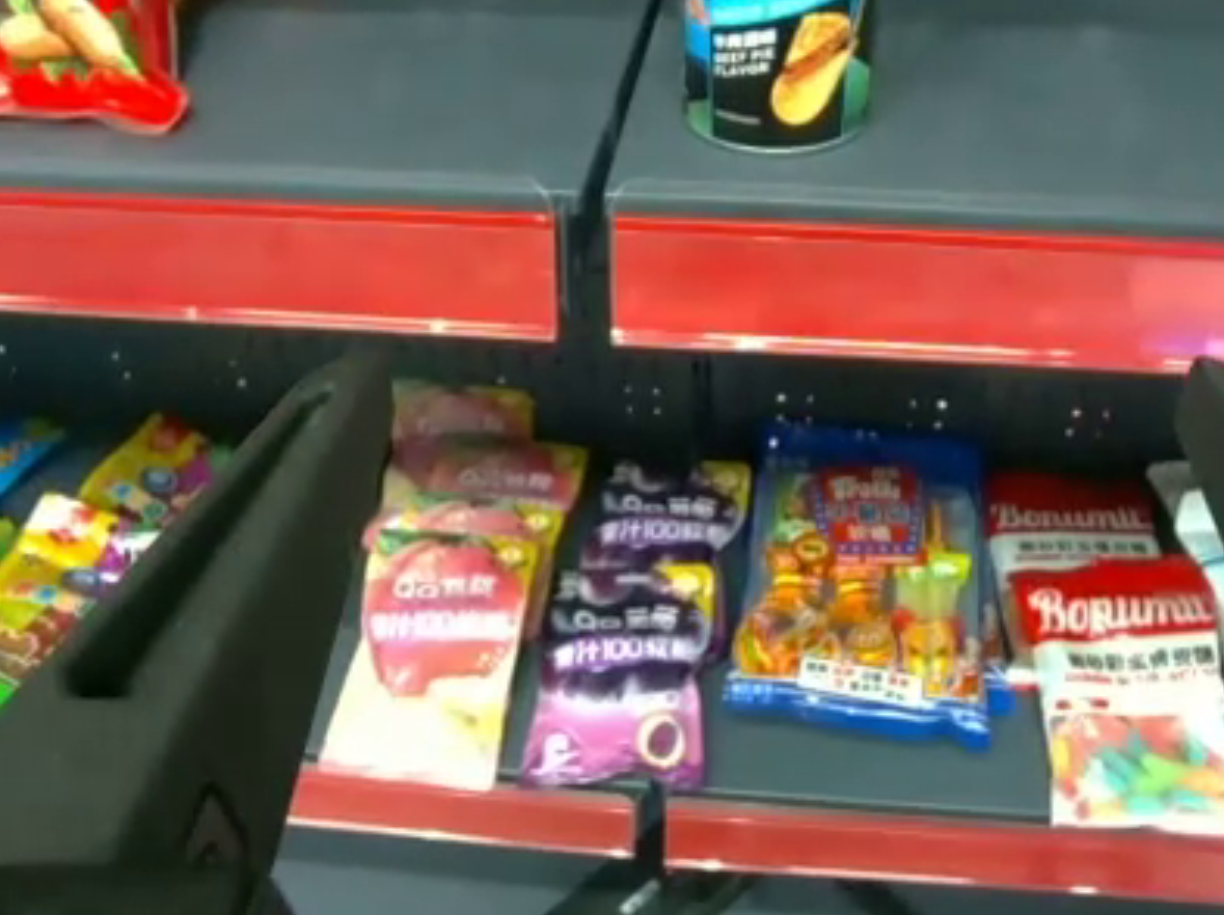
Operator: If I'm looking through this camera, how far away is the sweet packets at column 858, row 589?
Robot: 66.9 centimeters
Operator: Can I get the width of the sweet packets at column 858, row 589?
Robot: 15.5 centimeters
